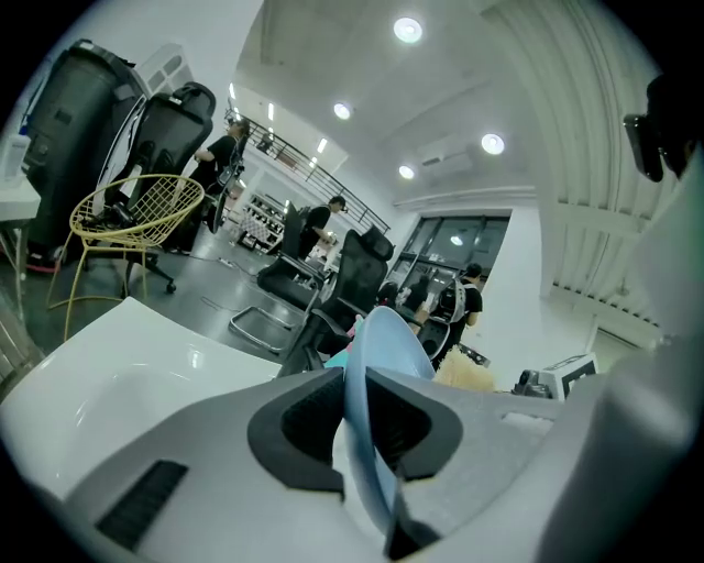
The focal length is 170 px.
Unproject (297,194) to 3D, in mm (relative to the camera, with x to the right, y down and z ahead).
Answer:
(-1602, -2834, 4704)

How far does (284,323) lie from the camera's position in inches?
59.78

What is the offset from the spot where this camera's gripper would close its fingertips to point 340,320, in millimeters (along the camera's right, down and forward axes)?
(-44, 101, 593)

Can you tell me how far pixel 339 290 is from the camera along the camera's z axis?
92.7 cm

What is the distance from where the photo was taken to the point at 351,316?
0.685m

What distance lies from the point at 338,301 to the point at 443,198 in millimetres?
5400

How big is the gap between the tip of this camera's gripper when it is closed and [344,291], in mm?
858

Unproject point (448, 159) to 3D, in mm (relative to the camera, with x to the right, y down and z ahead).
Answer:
(2659, -3347, 3451)

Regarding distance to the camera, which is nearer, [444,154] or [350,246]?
[350,246]

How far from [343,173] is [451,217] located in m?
3.907

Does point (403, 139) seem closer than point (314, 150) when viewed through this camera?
Yes

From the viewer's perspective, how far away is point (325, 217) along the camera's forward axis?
6.290 feet

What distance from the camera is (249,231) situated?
146.70 inches

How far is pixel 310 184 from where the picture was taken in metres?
4.869

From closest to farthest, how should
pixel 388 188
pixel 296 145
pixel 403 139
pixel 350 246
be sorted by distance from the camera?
pixel 350 246, pixel 403 139, pixel 296 145, pixel 388 188

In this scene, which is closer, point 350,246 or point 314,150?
point 350,246

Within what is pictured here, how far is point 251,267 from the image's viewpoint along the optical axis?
100.44 inches

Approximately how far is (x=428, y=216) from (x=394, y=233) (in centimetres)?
137.5

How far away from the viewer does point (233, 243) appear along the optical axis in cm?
322.2

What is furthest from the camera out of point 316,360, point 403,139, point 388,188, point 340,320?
point 388,188

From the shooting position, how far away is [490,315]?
2467 millimetres

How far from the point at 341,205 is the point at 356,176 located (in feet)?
14.026

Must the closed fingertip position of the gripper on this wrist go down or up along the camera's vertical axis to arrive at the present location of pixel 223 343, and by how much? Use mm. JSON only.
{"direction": "down", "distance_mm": 302}

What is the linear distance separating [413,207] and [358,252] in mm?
5747

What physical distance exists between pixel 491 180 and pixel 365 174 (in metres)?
4.043

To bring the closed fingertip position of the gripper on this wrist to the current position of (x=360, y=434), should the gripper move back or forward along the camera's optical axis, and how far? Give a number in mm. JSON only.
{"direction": "back", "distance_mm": 38}

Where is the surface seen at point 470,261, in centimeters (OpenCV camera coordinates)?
(301.5, -58.5, 358.8)
